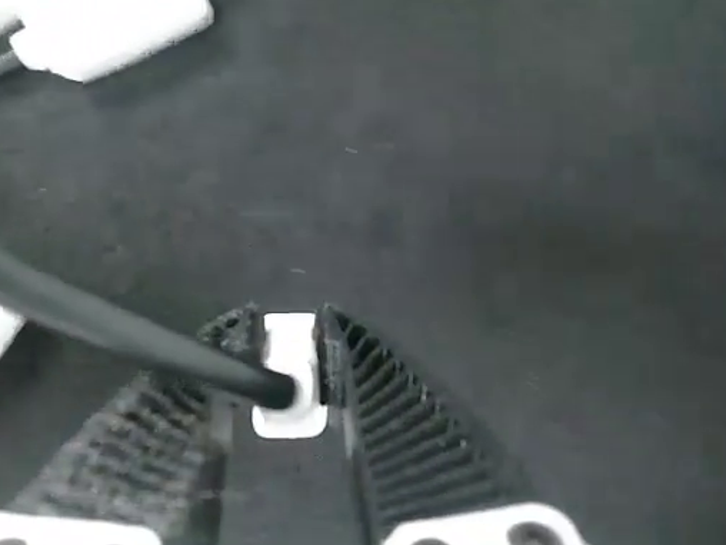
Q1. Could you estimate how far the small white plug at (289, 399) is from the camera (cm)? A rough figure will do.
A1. 12

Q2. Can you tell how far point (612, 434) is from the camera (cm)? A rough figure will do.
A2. 22

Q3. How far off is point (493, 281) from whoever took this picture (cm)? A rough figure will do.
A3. 21

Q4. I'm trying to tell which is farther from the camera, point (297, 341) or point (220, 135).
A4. point (220, 135)

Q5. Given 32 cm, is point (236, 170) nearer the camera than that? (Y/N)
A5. Y

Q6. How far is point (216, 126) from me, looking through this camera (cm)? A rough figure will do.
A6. 21

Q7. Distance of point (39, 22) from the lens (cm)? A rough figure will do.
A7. 19

